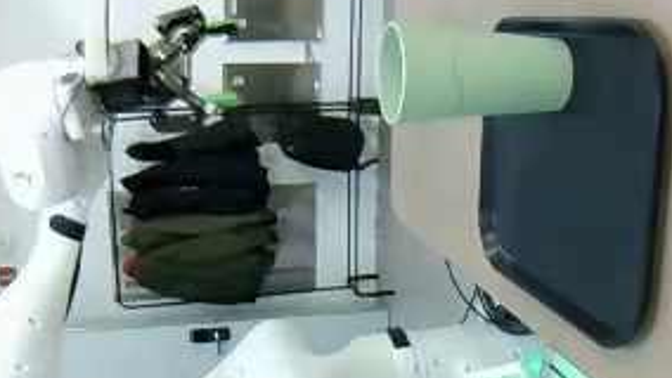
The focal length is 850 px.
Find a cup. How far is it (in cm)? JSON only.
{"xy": [476, 74], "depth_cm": 68.9}
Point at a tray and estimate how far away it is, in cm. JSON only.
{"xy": [576, 185], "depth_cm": 74.5}
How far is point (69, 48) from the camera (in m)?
3.835
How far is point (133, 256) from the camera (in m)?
4.107
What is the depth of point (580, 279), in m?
0.753
